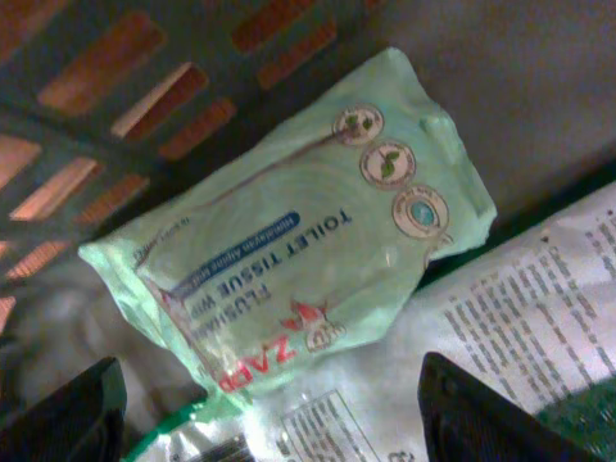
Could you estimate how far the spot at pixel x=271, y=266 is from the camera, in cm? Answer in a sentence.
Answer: The estimated depth of the spot at pixel x=271, y=266 from the camera is 11.4 cm.
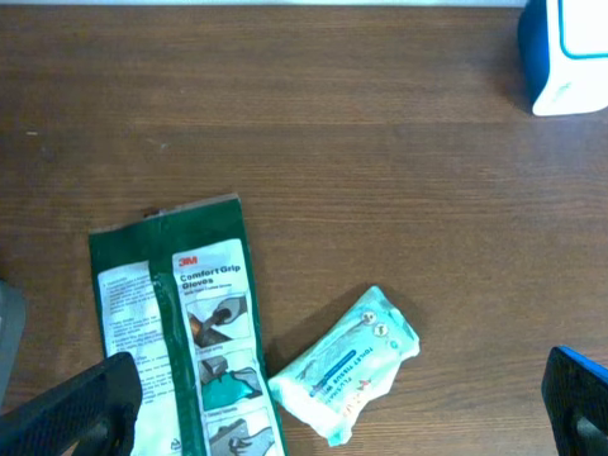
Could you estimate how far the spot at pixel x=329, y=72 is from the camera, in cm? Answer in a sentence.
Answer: The estimated depth of the spot at pixel x=329, y=72 from the camera is 43.0 cm.
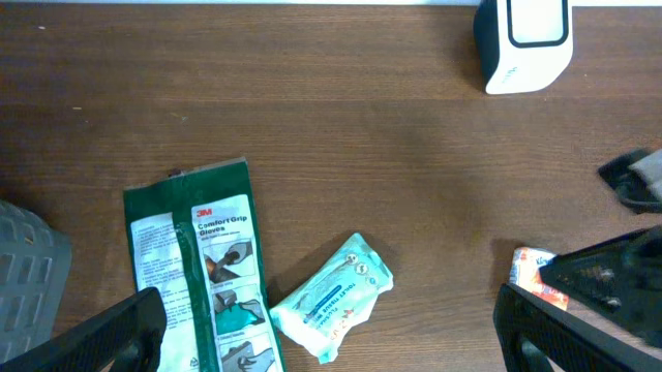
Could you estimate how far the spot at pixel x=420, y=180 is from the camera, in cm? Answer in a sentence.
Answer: The estimated depth of the spot at pixel x=420, y=180 from the camera is 39.6 cm.
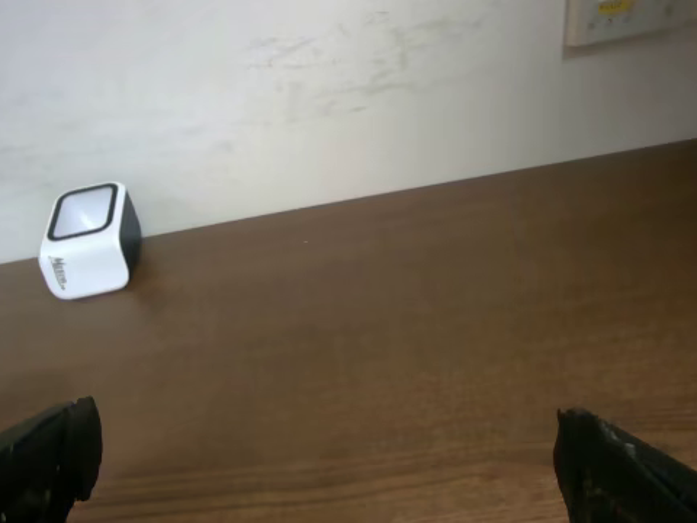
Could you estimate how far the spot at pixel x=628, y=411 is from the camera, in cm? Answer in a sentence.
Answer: The estimated depth of the spot at pixel x=628, y=411 from the camera is 28.9 cm.
